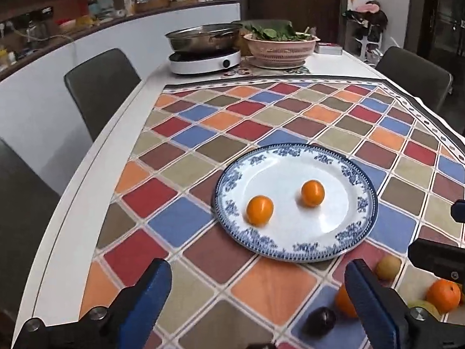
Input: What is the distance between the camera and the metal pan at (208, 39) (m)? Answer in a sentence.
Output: From the viewpoint of this photo, the metal pan at (208, 39) is 0.659 metres away.
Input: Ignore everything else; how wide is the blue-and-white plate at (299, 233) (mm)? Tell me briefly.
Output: Width-wise, the blue-and-white plate at (299, 233) comes in at 213 millimetres.
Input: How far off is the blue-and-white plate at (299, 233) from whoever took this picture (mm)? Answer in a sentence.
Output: The blue-and-white plate at (299, 233) has a depth from the camera of 296 millimetres.
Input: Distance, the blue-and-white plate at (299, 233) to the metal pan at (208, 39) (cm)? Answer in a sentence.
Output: Measured point to point, the blue-and-white plate at (299, 233) and the metal pan at (208, 39) are 65.5 centimetres apart.
